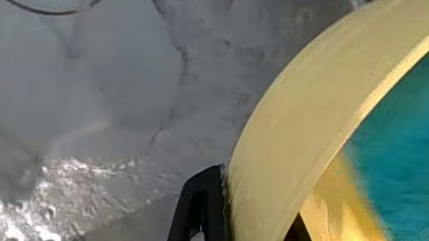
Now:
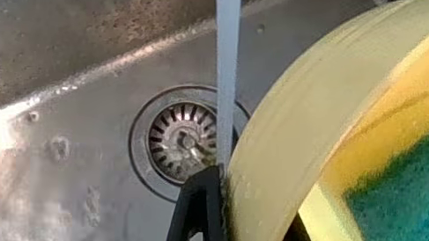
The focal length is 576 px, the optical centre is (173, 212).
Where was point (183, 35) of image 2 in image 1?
out of view
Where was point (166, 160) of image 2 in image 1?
out of view
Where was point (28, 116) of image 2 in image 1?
out of view
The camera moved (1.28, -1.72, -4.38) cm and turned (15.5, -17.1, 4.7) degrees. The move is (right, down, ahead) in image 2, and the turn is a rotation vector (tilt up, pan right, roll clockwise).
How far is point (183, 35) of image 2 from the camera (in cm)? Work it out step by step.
In image 1: out of view, so can't triangulate
Estimated depth ≈ 53.4 cm
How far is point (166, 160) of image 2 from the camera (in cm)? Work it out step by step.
In image 1: out of view, so can't triangulate
Estimated depth ≈ 50.6 cm
